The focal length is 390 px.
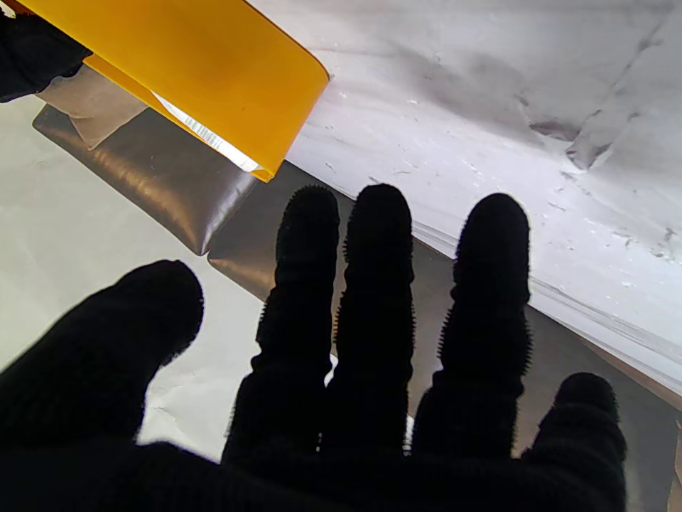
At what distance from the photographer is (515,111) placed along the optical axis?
13.8 cm

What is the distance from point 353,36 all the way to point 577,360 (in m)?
0.456

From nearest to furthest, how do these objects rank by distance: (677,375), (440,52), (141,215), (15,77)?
1. (440,52)
2. (15,77)
3. (677,375)
4. (141,215)

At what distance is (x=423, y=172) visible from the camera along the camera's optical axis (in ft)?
0.835

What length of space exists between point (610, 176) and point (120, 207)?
2.050ft

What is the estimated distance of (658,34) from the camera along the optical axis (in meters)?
0.082

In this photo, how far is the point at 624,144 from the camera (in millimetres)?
119

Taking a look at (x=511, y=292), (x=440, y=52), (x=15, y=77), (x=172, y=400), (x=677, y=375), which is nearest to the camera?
(x=511, y=292)

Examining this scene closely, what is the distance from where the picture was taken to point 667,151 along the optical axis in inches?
4.35

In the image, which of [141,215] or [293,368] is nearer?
[293,368]

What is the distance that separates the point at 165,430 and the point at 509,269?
21.59 inches

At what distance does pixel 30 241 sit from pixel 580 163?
723 millimetres

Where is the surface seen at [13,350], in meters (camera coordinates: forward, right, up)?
(0.562, -0.472, -0.136)

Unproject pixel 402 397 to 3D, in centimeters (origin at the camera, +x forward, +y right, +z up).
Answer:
(9.7, 1.6, -3.6)

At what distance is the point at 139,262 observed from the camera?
0.565m

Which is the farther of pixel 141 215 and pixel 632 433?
pixel 141 215

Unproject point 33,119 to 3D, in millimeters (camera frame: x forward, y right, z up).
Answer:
(648, -507, 224)

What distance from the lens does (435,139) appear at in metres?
0.198

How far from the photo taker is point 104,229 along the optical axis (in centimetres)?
58.5

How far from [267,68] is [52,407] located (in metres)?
0.171

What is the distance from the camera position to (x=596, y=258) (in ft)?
0.693

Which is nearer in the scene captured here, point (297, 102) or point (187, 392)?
point (297, 102)

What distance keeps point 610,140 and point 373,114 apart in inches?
4.90
